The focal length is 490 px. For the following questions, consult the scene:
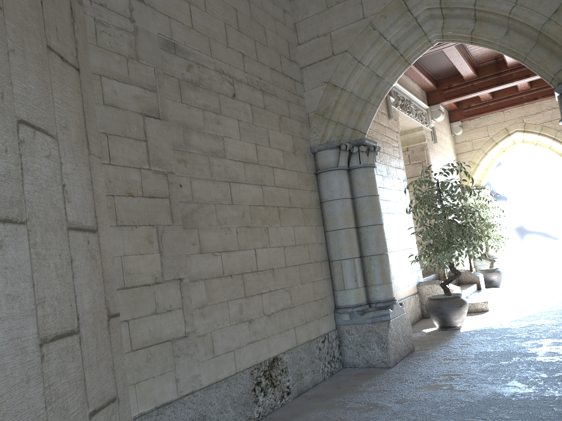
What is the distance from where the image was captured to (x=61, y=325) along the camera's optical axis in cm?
158

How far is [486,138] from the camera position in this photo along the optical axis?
8.57m

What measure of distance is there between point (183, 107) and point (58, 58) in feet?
2.75

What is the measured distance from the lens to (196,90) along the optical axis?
8.96ft

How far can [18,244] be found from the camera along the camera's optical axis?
1415mm

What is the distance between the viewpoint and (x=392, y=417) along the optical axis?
2.50m

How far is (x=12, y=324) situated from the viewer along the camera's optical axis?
4.37ft

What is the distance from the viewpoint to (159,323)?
7.36ft

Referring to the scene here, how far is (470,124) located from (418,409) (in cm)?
730

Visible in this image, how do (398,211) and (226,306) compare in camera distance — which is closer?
(226,306)

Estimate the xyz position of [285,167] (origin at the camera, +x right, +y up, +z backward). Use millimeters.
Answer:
(29, 467, -3450)

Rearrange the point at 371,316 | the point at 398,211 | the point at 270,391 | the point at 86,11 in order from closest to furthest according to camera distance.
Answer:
the point at 86,11
the point at 270,391
the point at 371,316
the point at 398,211

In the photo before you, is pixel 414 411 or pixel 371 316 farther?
pixel 371 316

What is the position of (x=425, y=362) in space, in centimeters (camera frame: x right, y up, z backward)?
(106, -95, -356)

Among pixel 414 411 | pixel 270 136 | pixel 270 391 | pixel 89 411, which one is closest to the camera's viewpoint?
pixel 89 411

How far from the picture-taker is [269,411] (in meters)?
2.83

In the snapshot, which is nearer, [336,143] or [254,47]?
[254,47]

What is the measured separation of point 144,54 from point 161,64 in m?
0.11

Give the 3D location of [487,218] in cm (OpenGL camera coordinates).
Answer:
(325, 22, -766)

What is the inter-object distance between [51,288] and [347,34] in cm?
297

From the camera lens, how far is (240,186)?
2.95 m

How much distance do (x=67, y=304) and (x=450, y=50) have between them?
18.7 feet

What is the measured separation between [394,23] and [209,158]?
1.78 m
